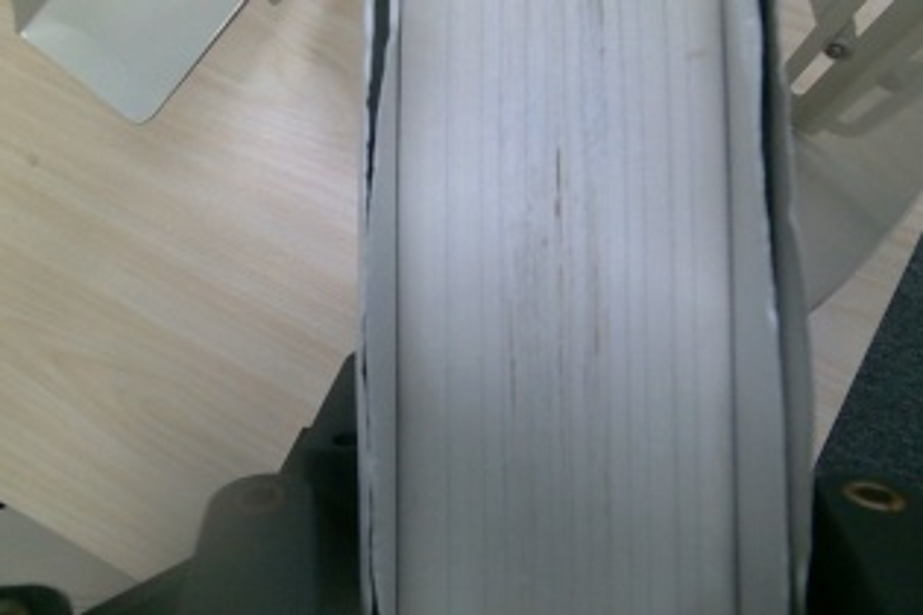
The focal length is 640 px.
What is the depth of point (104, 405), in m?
0.300
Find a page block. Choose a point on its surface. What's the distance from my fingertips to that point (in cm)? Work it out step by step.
Where the fingertips would meet: at (518, 387), depth ≈ 11.2 cm
Page block: at (566, 352), depth ≈ 6.7 cm
Ahead = object depth - fingertip depth = 6.7 - 11.2 = -4.5 cm
Right of the fingertips ≈ 0.2 cm
Down from the fingertips ≈ -0.6 cm
Straight-line distance = √(ahead² + right² + down²) = √((-4.5)² + 0.2² + (-0.6)²) = 4.5 cm
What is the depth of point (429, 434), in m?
0.067
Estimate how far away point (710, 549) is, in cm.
6.5
